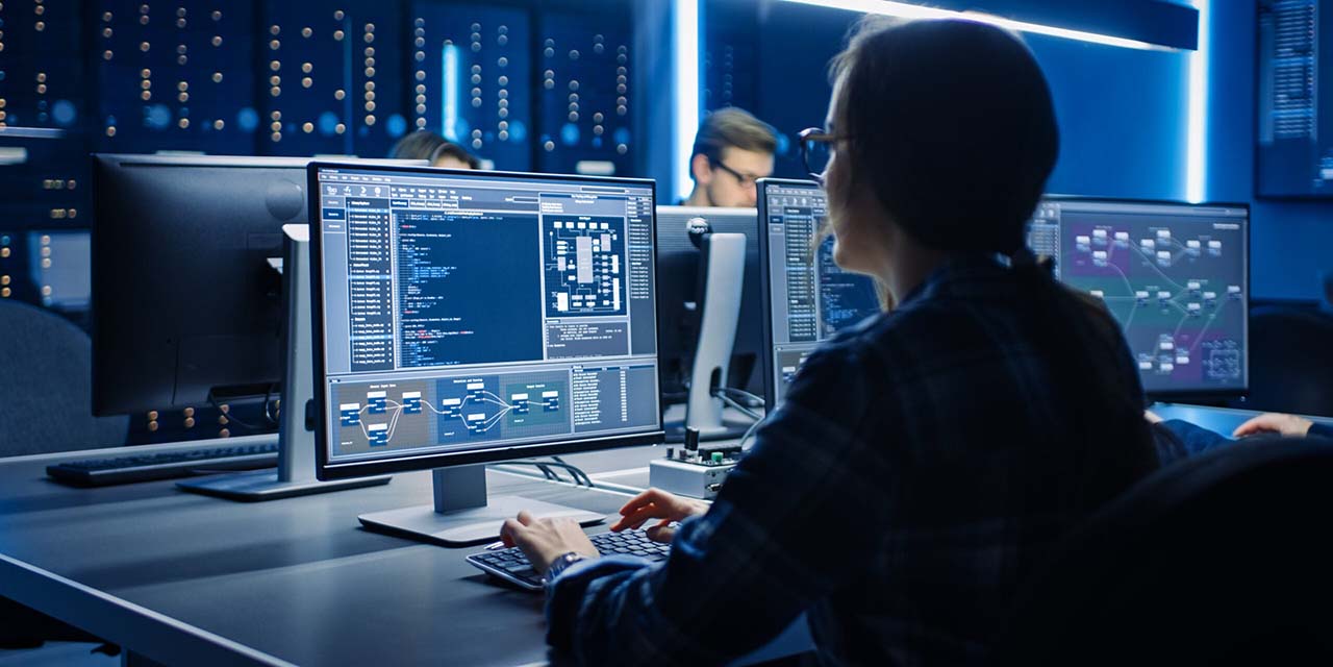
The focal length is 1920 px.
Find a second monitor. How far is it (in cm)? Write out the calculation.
Pixel: (801, 280)
Edge pixels: (780, 400), (799, 181)
Span in pixels = √((799 - 780)² + (400 - 181)²) = 220 px
Actual span ≈ 35.6 cm
Distance = focal length × actual span / span in pixels = 1920 × 35.6 / 220 = 310.7 cm
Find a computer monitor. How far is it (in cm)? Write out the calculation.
Pixel: (479, 328)
Edge pixels: (317, 435), (652, 217)
Span in pixels = √((652 - 317)² + (435 - 217)²) = 400 px
Actual span ≈ 56.0 cm
Distance = focal length × actual span / span in pixels = 1920 × 56.0 / 400 = 268.8 cm
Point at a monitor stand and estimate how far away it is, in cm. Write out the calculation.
Pixel: (291, 403)
Edge pixels: (275, 499), (309, 229)
Span in pixels = √((309 - 275)² + (499 - 229)²) = 272 px
Actual span ≈ 42.5 cm
Distance = focal length × actual span / span in pixels = 1920 × 42.5 / 272 = 300.0 cm
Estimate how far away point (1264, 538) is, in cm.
166.3
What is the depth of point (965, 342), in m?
1.96
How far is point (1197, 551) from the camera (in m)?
1.66
